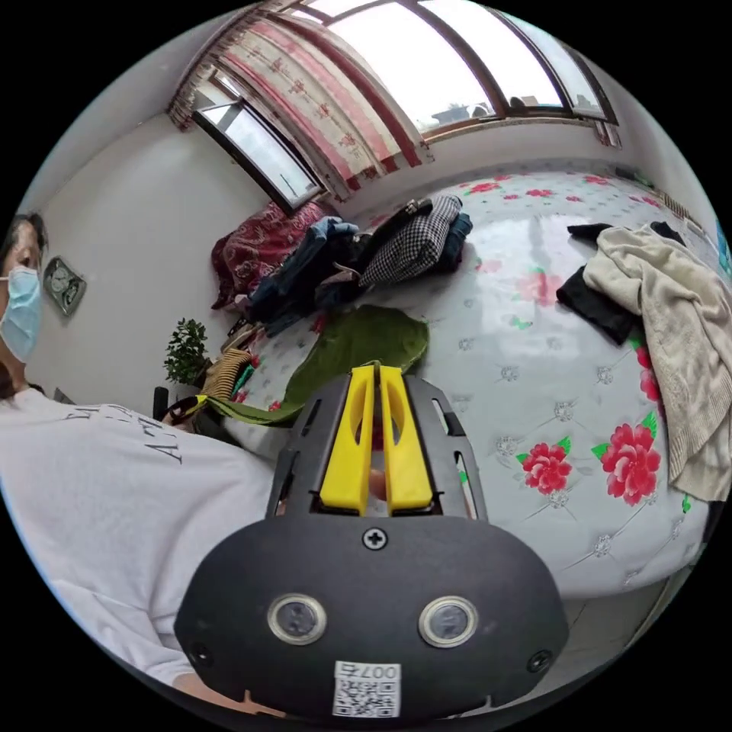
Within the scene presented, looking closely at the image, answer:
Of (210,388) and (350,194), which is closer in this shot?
(210,388)

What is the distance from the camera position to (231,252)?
4.143 feet

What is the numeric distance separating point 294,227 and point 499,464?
1.939 m

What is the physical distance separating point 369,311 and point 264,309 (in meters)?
0.647

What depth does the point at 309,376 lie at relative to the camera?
2.197ft

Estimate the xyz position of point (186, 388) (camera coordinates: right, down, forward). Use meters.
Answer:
(-1.323, 0.110, 1.268)

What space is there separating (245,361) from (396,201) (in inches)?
62.47

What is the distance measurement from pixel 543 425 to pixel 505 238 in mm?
636

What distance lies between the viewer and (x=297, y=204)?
144.1 cm

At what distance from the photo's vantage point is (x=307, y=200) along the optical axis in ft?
4.968

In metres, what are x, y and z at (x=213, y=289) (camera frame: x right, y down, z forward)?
(-1.263, -0.704, 1.458)

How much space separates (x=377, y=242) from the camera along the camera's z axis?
0.568m

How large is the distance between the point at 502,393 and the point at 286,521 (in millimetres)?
398

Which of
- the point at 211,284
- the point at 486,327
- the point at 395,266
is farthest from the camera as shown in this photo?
the point at 211,284

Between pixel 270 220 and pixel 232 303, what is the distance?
747mm

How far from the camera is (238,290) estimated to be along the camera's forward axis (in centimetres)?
142.8

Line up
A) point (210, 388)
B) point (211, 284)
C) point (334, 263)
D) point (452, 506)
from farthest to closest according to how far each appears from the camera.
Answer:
point (211, 284) → point (210, 388) → point (334, 263) → point (452, 506)

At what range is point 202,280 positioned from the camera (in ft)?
4.499

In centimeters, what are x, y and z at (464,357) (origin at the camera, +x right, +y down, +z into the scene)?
(21.0, -3.3, 42.2)

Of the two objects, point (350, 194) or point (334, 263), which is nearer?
point (334, 263)

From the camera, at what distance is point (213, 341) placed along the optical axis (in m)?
1.491

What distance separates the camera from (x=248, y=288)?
4.543 feet
